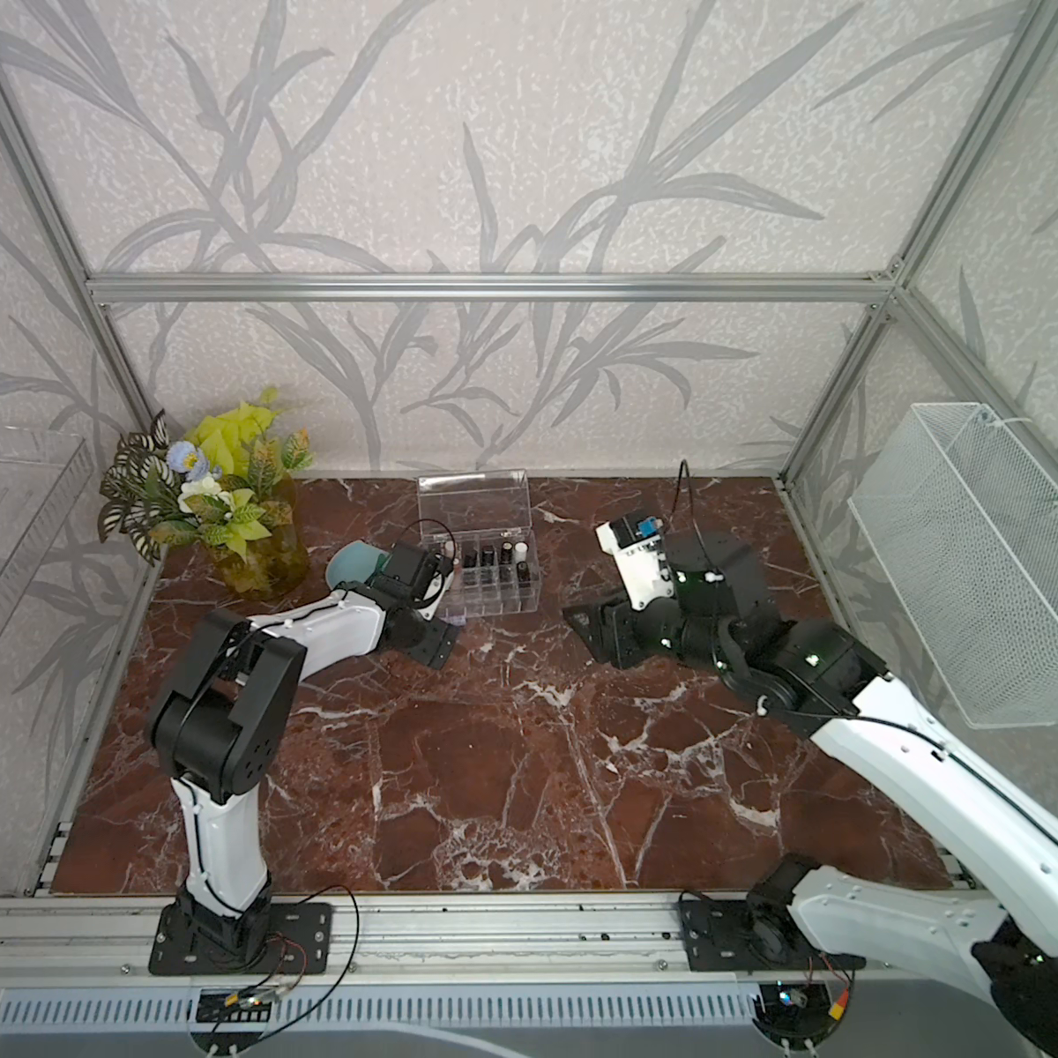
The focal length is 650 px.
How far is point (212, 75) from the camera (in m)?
0.777
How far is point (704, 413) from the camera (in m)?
1.182
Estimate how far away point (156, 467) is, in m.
0.907
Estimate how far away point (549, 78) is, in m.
0.784
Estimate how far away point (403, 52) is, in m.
0.763
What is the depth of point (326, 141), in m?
0.835
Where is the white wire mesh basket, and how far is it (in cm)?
(1027, 622), 62.2 cm
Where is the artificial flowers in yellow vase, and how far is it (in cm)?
(224, 486), 89.8 cm
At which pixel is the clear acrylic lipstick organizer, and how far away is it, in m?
(490, 510), 1.183 m
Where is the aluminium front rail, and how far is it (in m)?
(7, 937), 0.767 m
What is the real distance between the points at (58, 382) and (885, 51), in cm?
114.8
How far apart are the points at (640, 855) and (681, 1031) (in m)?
0.175
